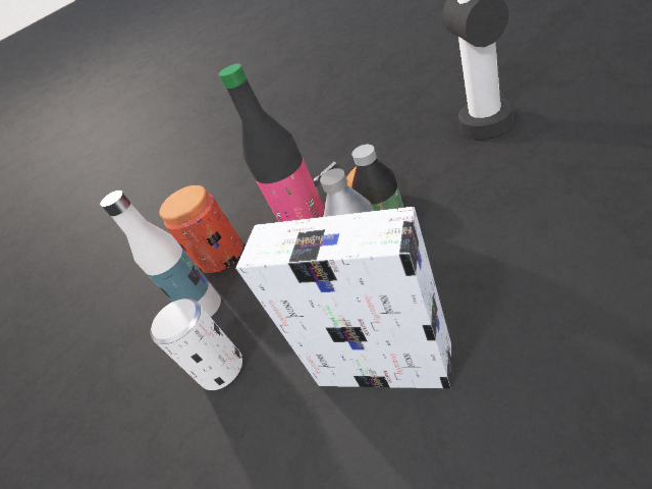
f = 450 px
Question: Looking at this photo, what's the depth of the can at pixel (197, 343)? Answer in cm. Answer in a sentence.
Answer: The camera depth at the can at pixel (197, 343) is 54.9cm.

Question: Which sits further from the lens, the box at pixel (354, 297) or the jar at pixel (201, 228)? Answer in a sentence.
Answer: When the jar at pixel (201, 228) and the box at pixel (354, 297) are compared by camera distance, the farther is the jar.

Question: What's the 3D distance the can at pixel (197, 343) to the box at pixel (354, 297)? Answer in cm. Answer in a sentence.
Answer: The distance from the can at pixel (197, 343) to the box at pixel (354, 297) is 23.5cm.

Question: In three-dimensional space, how far apart are the spot at (161, 252) and the bottle at pixel (272, 155)? Answer in cm. Answer in a sentence.
Answer: The straight-line distance between the spot at (161, 252) and the bottle at pixel (272, 155) is 20.0cm.

Question: the depth at the bottle at pixel (272, 155)? Answer in cm. Answer in a sentence.
Answer: Relative to the camera, the bottle at pixel (272, 155) sits at a depth of 61.5cm.

Question: How far is the spot at (296, 166) from me, looking through this camera? Answer in cm. Answer in a sentence.
Answer: Along the camera's viewing axis, the spot at (296, 166) is 64.4cm out.

